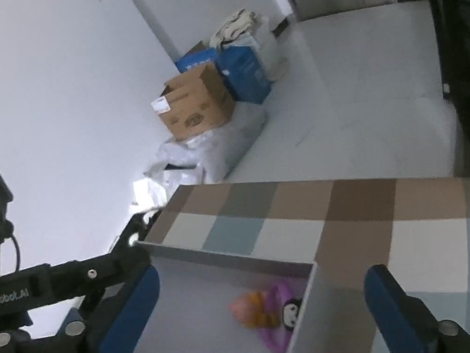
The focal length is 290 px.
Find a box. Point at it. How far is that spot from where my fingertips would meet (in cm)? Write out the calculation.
Where the fingertips would meet: at (265, 267), depth ≈ 12.9 cm
Box: at (193, 103), depth ≈ 108.2 cm
Forward = object depth - fingertip depth = 108.2 - 12.9 = 95.3 cm
Right of the fingertips ≈ -27.1 cm
Down from the fingertips ≈ -36.7 cm
Straight-line distance = √(forward² + right² + down²) = √(95.3² + (-27.1)² + (-36.7)²) = 105.7 cm
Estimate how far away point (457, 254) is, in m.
0.179
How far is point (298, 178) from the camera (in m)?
0.953
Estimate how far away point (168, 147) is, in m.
1.189
